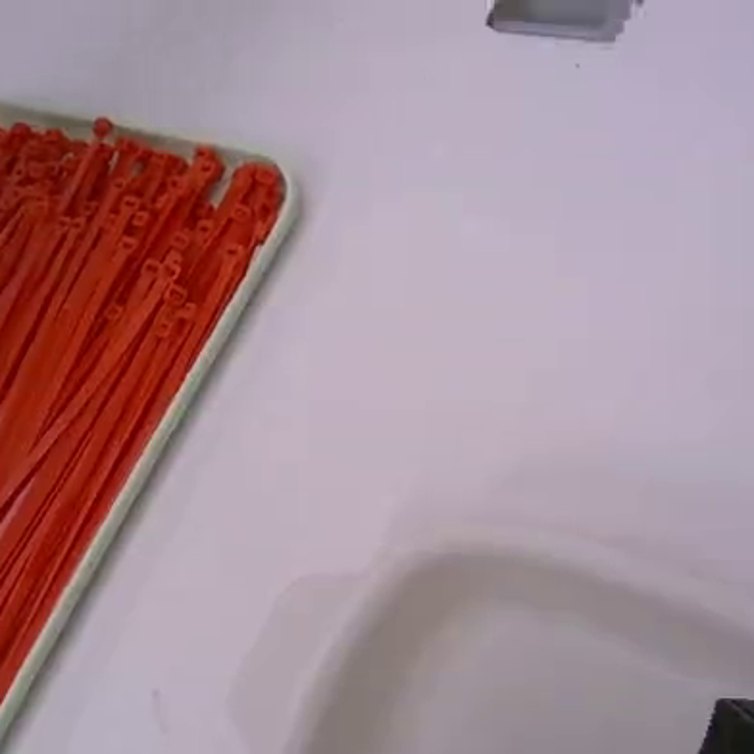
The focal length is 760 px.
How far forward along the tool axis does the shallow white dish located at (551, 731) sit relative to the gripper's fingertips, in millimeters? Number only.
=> 113
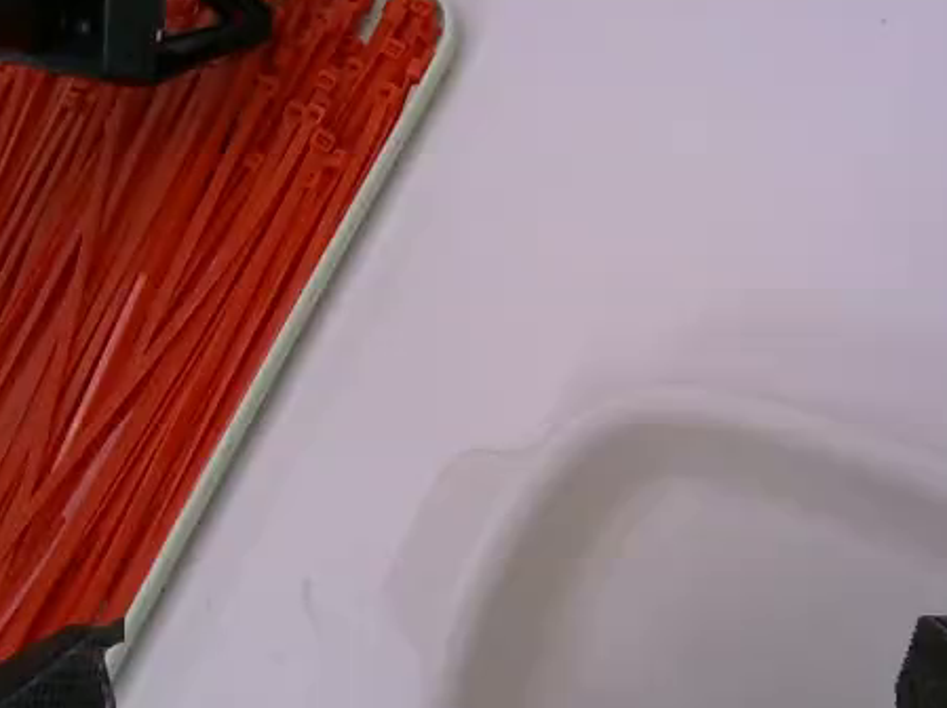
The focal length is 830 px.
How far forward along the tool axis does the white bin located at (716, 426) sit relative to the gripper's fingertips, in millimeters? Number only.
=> 133
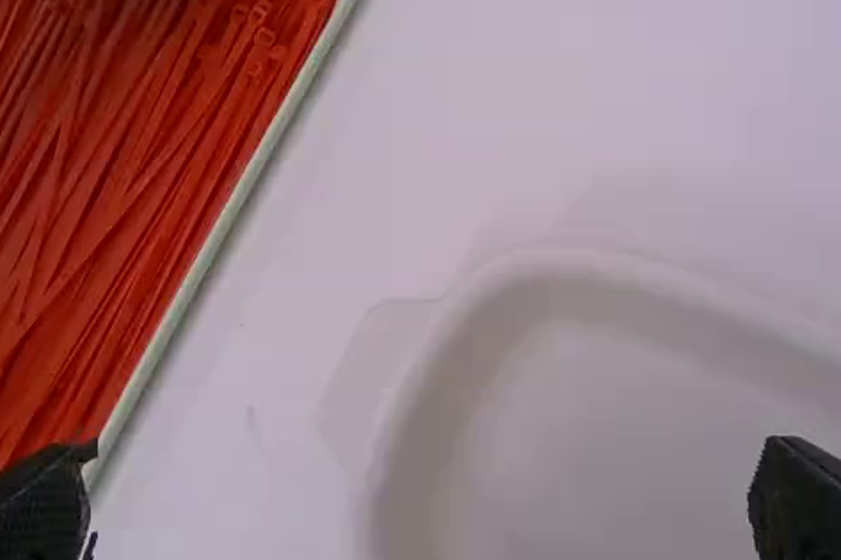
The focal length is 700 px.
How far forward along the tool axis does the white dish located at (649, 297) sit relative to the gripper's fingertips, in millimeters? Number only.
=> 128
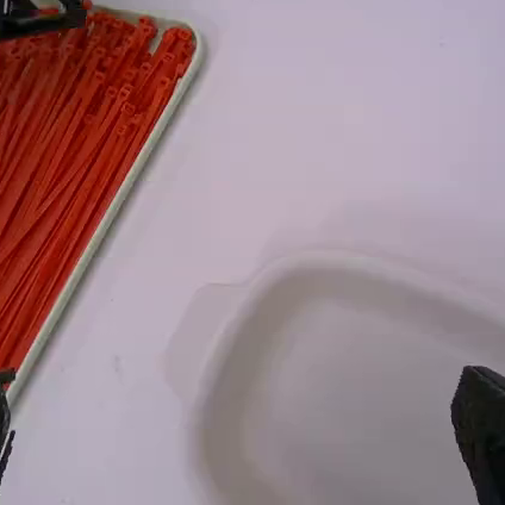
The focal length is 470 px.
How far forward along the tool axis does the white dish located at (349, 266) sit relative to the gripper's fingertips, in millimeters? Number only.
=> 130
